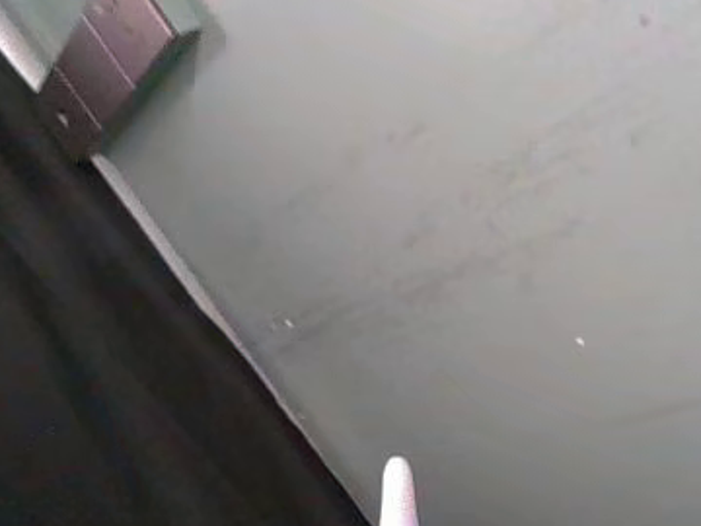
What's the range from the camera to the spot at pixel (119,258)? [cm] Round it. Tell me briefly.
The camera is 92 centimetres from the spot at pixel (119,258).
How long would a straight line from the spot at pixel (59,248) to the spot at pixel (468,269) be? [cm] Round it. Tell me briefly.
Roughly 49 centimetres.
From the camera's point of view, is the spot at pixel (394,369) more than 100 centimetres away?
No
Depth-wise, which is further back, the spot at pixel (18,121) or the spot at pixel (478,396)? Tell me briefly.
The spot at pixel (18,121) is more distant.
